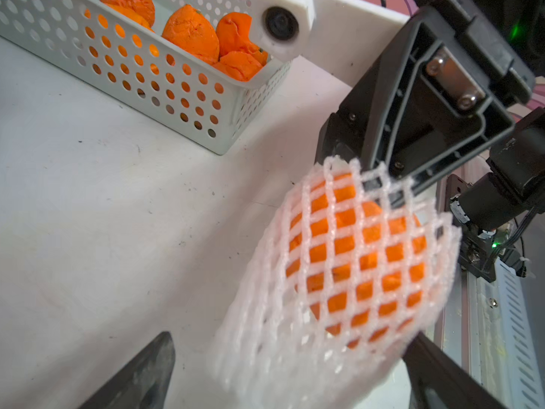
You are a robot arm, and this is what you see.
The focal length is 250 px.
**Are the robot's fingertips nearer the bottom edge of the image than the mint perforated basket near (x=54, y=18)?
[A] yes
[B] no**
A

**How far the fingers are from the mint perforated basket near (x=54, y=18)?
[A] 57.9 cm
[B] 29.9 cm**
B

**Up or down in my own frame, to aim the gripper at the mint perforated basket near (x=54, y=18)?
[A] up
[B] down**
A

